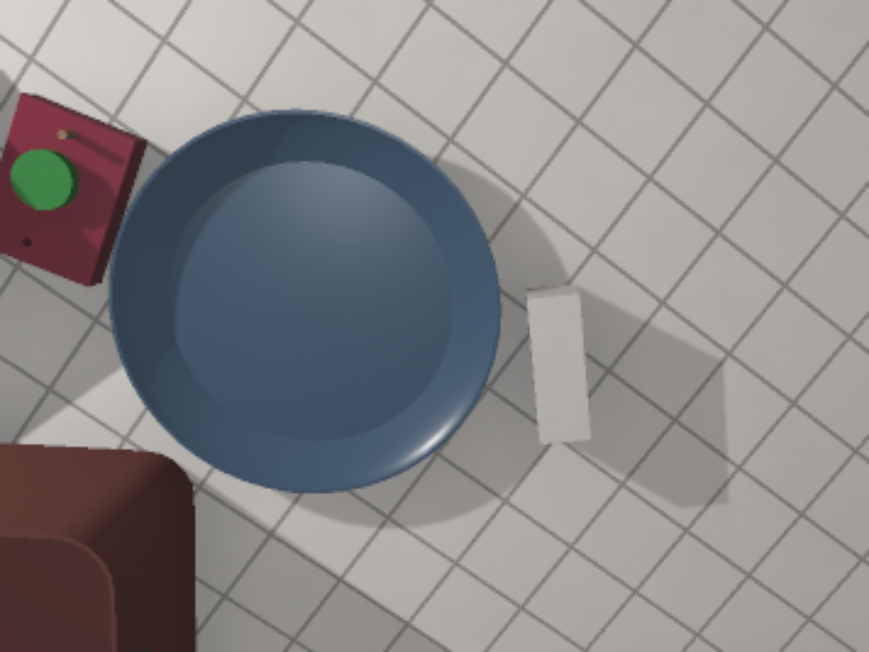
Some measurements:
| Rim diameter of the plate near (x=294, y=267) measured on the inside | 0.185 meters |
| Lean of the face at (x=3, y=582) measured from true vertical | 90 degrees |
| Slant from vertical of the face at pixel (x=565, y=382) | 90 degrees |
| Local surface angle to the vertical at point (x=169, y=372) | 63 degrees |
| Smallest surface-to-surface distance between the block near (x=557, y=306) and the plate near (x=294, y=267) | 0.013 meters |
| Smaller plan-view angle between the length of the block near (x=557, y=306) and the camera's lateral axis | 84 degrees |
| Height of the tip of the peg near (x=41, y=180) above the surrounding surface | 0.009 meters |
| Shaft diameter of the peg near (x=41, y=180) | 0.027 meters |
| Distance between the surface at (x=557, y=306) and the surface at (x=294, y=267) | 0.132 meters |
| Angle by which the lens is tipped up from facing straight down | 12 degrees |
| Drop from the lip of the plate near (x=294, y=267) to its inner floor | 0.013 meters |
